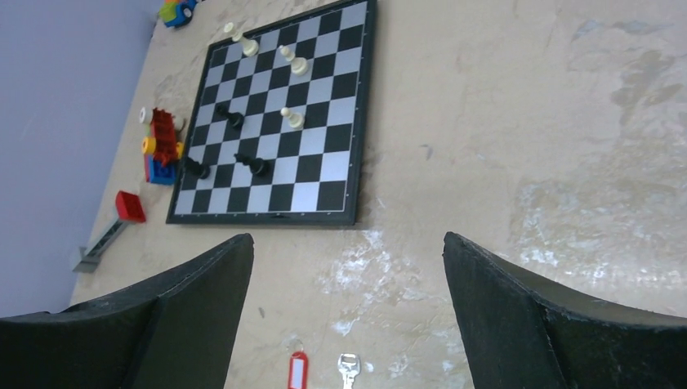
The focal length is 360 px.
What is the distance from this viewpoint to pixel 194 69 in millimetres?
653

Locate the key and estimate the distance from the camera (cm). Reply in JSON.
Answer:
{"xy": [349, 368], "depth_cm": 35.7}

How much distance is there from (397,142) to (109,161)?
64.4 centimetres

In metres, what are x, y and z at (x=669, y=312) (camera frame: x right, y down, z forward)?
(0.242, 0.088, 0.255)

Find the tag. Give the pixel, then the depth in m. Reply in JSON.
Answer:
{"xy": [297, 372], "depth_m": 0.380}

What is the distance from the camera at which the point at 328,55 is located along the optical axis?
0.470m

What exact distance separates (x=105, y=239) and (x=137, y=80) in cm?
38.2

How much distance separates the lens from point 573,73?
0.337m

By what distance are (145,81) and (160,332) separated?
0.791 metres

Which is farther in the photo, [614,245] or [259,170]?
[259,170]

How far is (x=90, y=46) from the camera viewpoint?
0.720 m

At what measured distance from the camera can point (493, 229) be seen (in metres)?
0.330

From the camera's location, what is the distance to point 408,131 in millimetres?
404

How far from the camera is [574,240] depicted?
0.297 meters

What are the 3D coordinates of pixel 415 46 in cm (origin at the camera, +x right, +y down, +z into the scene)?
(8.8, -18.0, 43.4)

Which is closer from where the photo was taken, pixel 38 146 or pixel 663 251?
pixel 663 251

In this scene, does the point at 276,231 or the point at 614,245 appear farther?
the point at 276,231

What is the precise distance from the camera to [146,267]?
557mm
